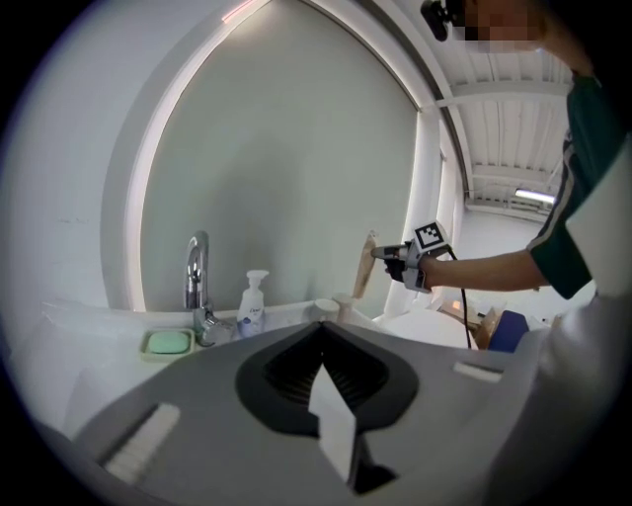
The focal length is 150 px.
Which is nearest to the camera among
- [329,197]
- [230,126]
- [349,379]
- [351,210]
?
[349,379]

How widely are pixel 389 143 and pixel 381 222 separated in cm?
56.5

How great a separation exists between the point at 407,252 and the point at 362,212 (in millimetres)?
508

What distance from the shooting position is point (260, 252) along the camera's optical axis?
0.50m

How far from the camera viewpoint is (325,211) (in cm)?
63.5

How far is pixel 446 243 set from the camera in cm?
25.7

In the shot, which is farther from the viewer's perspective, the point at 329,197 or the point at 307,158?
the point at 329,197

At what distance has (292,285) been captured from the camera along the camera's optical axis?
0.61 meters

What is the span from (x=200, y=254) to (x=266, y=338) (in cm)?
13.3

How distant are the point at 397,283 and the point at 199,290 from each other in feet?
4.47

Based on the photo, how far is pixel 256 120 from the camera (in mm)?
388

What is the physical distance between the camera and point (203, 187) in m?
0.36

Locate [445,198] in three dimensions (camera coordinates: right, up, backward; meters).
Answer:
(1.798, 0.756, -1.644)

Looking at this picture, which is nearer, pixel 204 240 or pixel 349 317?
pixel 204 240

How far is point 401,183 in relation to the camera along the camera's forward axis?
0.99 meters

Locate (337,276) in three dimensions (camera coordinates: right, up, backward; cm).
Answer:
(10.1, -12.7, -76.1)

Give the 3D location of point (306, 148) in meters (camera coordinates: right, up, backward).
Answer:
(-0.044, 0.408, -0.520)

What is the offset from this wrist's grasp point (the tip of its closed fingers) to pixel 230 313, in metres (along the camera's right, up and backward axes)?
(-0.229, -0.104, -0.221)

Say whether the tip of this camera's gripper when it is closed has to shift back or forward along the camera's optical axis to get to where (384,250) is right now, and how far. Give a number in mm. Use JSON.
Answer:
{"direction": "forward", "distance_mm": 259}

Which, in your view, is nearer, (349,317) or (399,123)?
(349,317)

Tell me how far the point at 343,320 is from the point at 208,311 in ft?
1.29

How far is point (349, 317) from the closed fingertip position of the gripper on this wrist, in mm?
430

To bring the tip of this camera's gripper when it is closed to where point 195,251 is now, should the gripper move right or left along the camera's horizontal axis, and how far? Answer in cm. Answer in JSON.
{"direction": "left", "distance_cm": 14.9}

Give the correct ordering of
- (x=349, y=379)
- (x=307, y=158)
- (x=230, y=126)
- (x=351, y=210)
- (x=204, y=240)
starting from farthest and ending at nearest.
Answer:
(x=351, y=210)
(x=307, y=158)
(x=230, y=126)
(x=204, y=240)
(x=349, y=379)

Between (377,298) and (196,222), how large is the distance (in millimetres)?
1230

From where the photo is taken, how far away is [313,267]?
658 mm

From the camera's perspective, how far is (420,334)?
33.23 inches
